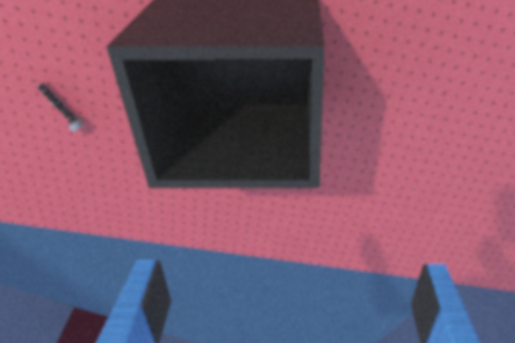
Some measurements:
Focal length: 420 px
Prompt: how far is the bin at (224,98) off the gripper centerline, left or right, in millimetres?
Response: left: 47 mm

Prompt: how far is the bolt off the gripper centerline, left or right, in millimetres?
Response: left: 152 mm

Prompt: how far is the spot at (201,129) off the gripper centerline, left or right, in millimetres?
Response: left: 58 mm

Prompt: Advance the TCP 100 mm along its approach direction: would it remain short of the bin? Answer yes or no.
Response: yes

